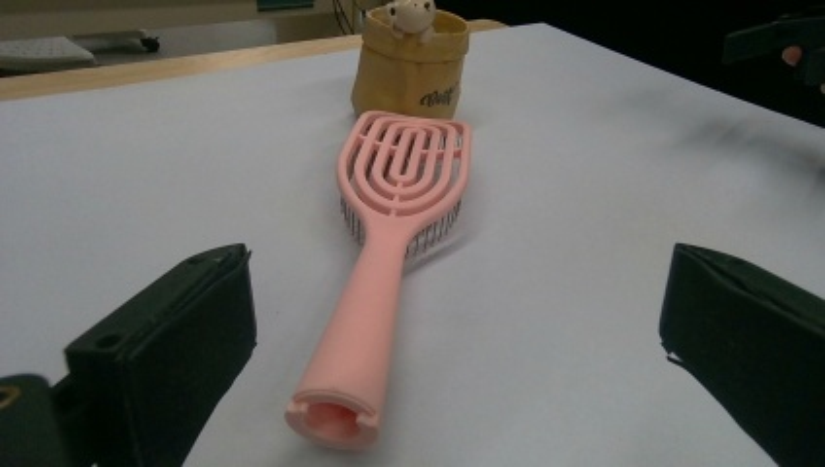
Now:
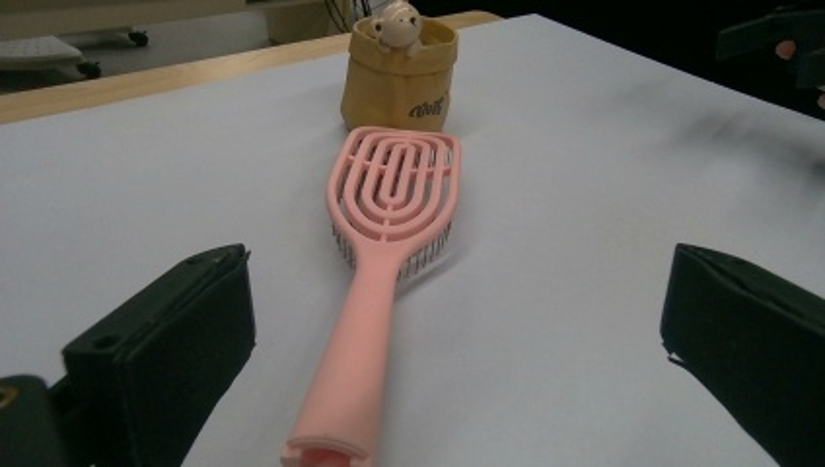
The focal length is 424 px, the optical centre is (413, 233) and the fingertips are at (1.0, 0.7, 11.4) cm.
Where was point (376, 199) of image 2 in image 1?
[386, 176]
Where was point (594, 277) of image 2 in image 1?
[600, 266]
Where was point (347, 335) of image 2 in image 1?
[354, 300]
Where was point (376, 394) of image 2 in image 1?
[383, 359]
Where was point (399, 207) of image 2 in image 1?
[410, 184]
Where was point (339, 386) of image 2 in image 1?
[346, 347]
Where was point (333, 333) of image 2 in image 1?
[340, 299]
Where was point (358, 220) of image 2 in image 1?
[368, 195]
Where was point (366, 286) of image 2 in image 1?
[374, 257]
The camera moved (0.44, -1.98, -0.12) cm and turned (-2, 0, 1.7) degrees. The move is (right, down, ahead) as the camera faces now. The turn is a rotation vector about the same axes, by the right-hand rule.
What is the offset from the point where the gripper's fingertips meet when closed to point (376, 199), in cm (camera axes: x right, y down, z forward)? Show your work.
Match in image 1: (386, 176)
Lens distortion: small
Corrected for the turn = (386, 176) rotated by (2, 0, -1.7) degrees = (384, 162)
Parallax in y = 162 - 199 = -37 px
Pixels from centre = 162 - 233 = -71 px
Depth = (focal length * move down - pixels from centre * move ahead) / parallax = (424 * (-1.98) - (-71) * (-0.12)) / (-37) = (-839.52 - 8.52) / (-37) = -848.04 / (-37) = 22.9 cm
Right of the camera = (x - centre x) * depth / focal length = (376 - 413) * 22.9 / 424 = -2.0 cm
Down from the camera = (y - centre y) * depth / focal length = (199 - 233) * 22.9 / 424 = -1.8 cm
Offset = (right, down, depth) - fingertips = (-2.0, -1.8, 22.9) - (1.0, 0.7, 11.4) = (-3.0, -2.5, 11.5) cm
Between the fingers? no
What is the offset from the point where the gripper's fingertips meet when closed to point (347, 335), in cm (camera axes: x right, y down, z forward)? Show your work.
Match in image 1: (354, 300)
Lens distortion: small
Corrected for the turn = (354, 300) rotated by (2, 0, -1.7) degrees = (356, 287)
Parallax in y = 287 - 335 = -48 px
Pixels from centre = 287 - 233 = 54 px
Depth = (focal length * move down - pixels from centre * move ahead) / parallax = (424 * (-1.98) - 54 * (-0.12)) / (-48) = (-839.52 - (-6.48)) / (-48) = -833.04 / (-48) = 17.4 cm
Right of the camera = (x - centre x) * depth / focal length = (347 - 413) * 17.4 / 424 = -2.7 cm
Down from the camera = (y - centre y) * depth / focal length = (335 - 233) * 17.4 / 424 = 4.2 cm
Offset = (right, down, depth) - fingertips = (-2.7, 4.2, 17.4) - (1.0, 0.7, 11.4) = (-3.7, 3.5, 6.0) cm
Between the fingers? no
